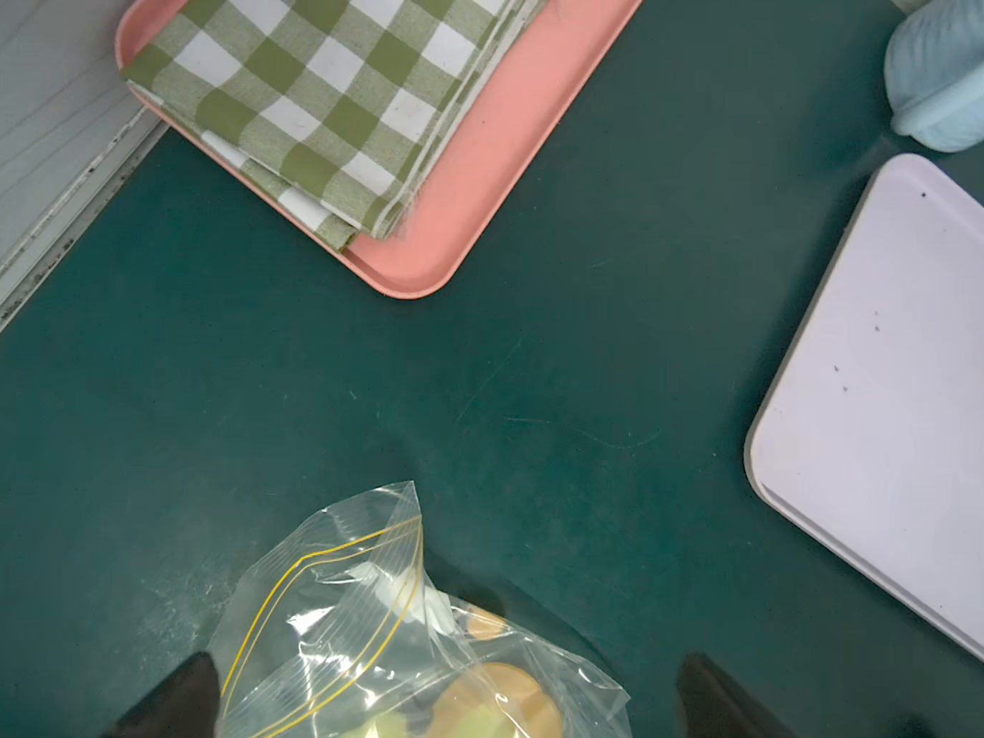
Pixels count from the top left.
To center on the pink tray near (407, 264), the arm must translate left.
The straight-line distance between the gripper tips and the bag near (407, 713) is twenty-one centimetres.
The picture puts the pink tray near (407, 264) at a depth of twenty-nine centimetres.
